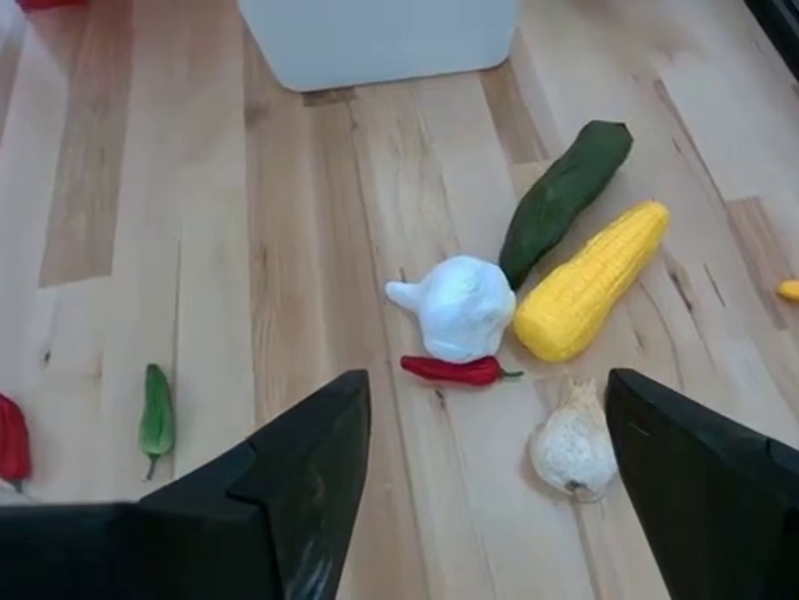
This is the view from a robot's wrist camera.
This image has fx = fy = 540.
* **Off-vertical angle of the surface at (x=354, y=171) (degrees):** 90°
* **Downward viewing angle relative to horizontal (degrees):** 63°
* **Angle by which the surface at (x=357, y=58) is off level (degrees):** 86°
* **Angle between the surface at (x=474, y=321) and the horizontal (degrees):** 55°
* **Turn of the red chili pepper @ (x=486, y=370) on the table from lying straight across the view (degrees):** 1°
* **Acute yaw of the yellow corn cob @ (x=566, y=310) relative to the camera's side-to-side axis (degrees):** 42°
